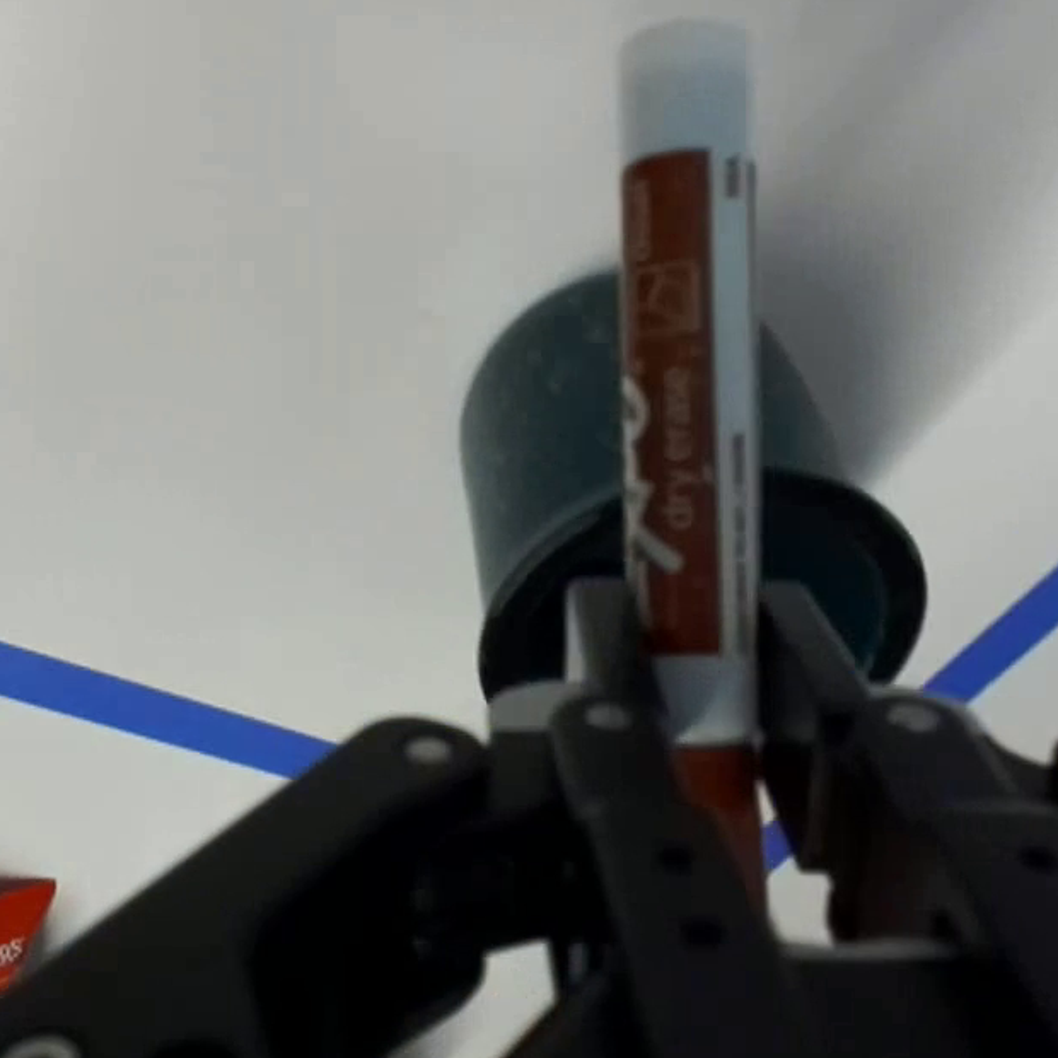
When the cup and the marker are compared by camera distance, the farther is the cup.
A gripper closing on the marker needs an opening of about 1.7 cm.
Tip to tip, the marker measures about 9.4 cm.
